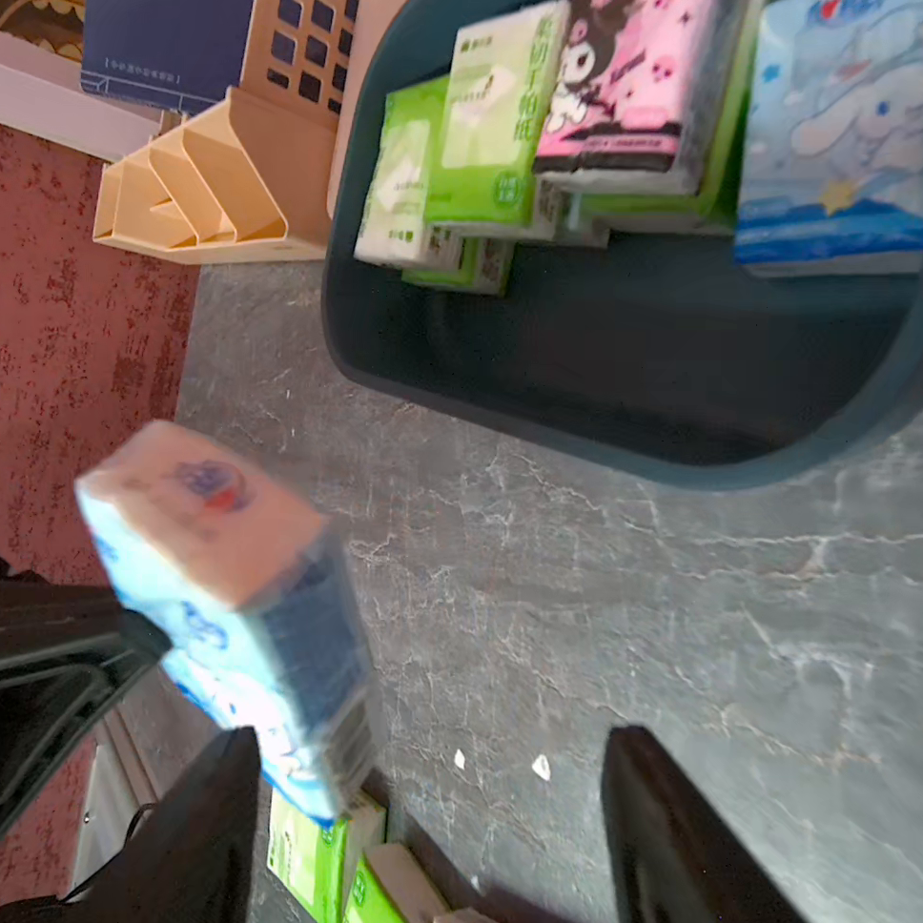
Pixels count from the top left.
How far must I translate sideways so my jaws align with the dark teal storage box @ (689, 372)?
right: 9.3 cm
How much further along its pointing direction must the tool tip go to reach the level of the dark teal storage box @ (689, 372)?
roughly 14.4 cm
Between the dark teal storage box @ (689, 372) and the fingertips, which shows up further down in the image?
the fingertips
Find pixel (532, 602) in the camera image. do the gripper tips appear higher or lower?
lower
